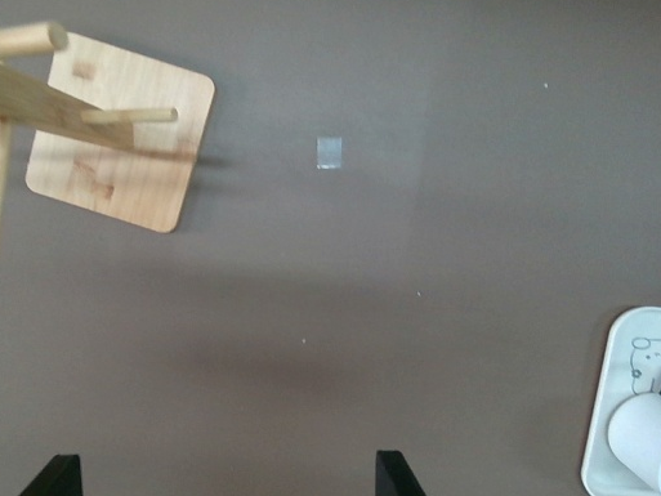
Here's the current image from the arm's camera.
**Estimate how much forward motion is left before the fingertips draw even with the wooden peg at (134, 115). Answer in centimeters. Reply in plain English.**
The gripper's remaining advance to be level with the wooden peg at (134, 115) is 19.7 centimeters.

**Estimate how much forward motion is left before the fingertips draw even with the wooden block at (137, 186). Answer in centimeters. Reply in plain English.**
The gripper's remaining advance to be level with the wooden block at (137, 186) is 35.0 centimeters.

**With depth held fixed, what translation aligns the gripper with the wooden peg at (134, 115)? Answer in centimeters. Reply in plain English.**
To face the wooden peg at (134, 115) head-on, the hand should translate 8.0 centimeters to the left and 15.7 centimeters up.

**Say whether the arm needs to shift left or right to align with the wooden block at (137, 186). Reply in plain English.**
Aligning the TCP with the wooden block at (137, 186) requires a shift to the left.

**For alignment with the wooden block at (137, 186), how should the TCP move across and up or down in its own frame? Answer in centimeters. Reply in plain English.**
The sideways and vertical offset from the gripper's axis to the wooden block at (137, 186) is 11.7 centimeters to the left and 12.1 centimeters up.

